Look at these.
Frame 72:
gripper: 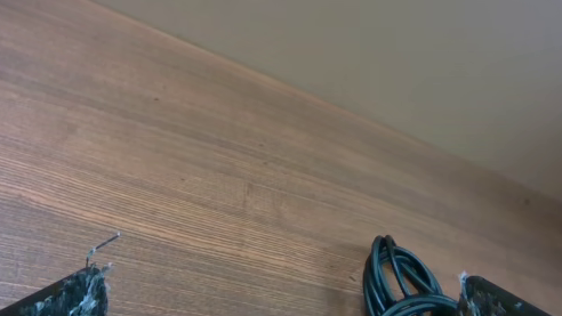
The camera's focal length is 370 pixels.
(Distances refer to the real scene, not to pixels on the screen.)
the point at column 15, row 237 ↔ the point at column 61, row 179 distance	5.9 cm
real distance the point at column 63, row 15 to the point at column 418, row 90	54.9 cm
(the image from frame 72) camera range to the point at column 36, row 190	26.5 cm
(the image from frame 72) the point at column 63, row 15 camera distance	46.8 cm
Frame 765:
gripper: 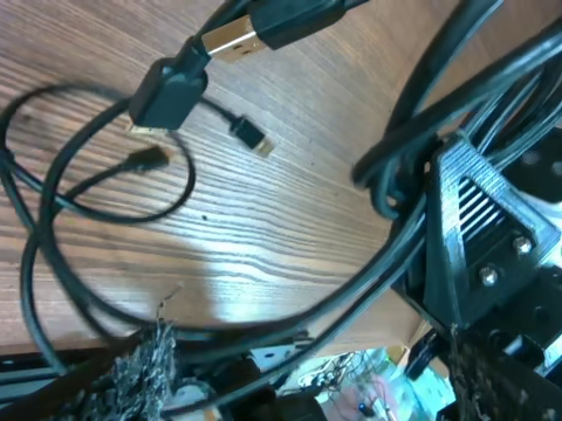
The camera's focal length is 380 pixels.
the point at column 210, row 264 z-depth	40.6 cm
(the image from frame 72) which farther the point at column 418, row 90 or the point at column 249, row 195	the point at column 418, row 90
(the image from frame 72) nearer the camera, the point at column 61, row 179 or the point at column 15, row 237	the point at column 15, row 237
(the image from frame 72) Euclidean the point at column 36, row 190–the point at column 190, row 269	12.3 cm
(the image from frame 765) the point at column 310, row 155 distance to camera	41.6 cm
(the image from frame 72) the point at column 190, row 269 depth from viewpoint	27.2 cm
